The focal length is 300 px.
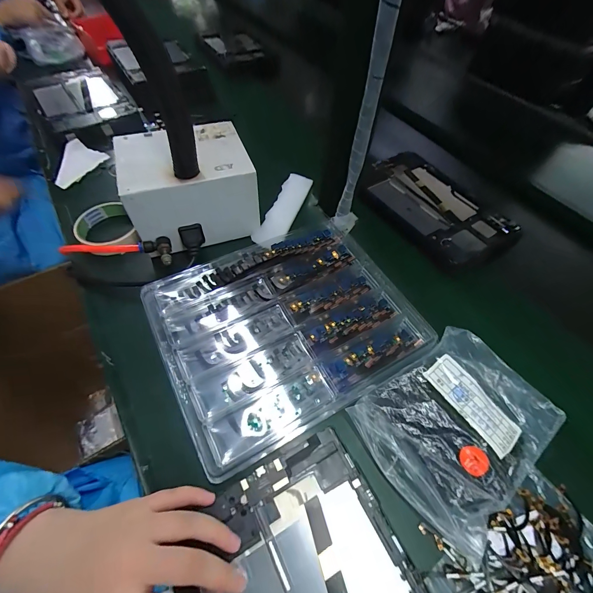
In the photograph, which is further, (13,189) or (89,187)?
(89,187)

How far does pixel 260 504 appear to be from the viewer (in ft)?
0.802

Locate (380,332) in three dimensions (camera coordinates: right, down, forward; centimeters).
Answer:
(9.7, 4.1, 35.1)

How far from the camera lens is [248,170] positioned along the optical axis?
361 mm

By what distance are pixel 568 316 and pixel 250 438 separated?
2.840 ft

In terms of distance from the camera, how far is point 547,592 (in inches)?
9.44

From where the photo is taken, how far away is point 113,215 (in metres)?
0.462

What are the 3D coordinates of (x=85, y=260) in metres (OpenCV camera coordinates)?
(-0.294, -0.050, 0.421)

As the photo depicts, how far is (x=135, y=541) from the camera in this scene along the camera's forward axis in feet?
0.662

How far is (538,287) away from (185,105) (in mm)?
939

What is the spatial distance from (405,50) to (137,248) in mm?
1163

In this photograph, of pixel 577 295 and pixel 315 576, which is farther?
pixel 577 295

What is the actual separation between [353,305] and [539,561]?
0.885 feet

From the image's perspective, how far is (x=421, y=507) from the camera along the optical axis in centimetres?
26.1

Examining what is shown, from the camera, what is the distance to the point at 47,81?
0.654 meters

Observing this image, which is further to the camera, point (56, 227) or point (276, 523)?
point (56, 227)

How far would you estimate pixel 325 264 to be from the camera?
39.5cm

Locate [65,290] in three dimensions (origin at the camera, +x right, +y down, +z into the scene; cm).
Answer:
(-48.2, -1.2, 63.2)

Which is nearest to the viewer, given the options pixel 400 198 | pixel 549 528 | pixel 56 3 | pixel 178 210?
pixel 549 528

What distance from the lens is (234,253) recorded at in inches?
15.08

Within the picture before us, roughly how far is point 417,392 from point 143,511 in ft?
0.842

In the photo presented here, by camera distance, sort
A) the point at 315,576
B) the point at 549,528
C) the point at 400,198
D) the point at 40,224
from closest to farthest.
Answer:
1. the point at 315,576
2. the point at 549,528
3. the point at 400,198
4. the point at 40,224

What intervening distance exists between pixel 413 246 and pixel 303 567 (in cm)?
42.7
